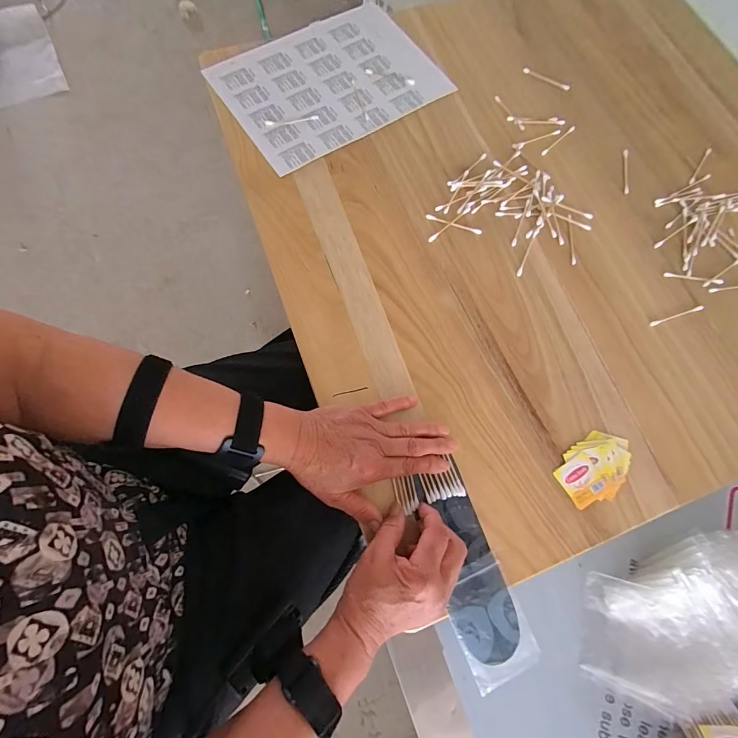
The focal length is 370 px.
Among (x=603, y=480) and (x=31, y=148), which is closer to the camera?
(x=603, y=480)

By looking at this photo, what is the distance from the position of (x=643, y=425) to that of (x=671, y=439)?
0.103 ft

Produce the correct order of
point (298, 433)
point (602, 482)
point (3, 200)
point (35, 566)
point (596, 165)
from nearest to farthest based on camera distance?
point (35, 566)
point (298, 433)
point (602, 482)
point (596, 165)
point (3, 200)

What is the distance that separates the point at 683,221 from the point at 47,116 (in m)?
1.611

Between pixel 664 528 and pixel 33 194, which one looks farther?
pixel 33 194

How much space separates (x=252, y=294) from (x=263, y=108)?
52.0 cm

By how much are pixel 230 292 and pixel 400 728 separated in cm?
103.7

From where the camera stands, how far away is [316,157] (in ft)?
1.570

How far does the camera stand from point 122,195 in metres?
1.038

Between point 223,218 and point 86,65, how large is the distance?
753mm

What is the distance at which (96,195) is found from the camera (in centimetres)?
103.9

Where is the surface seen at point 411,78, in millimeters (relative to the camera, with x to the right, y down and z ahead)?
(59, -404, 514)

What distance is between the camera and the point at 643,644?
37.2cm

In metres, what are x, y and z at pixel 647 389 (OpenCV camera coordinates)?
(0.313, 0.023, 0.414)

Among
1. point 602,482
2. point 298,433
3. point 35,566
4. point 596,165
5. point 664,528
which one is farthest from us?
point 596,165

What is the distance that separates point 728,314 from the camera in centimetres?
43.9

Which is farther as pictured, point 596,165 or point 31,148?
point 31,148

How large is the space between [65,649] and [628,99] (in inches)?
31.09

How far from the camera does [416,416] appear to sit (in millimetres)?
397

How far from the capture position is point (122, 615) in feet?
0.683

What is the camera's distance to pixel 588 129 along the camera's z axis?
505 millimetres

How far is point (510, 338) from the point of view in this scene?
0.426m

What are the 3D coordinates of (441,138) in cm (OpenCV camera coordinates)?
(9.7, -30.7, 49.1)
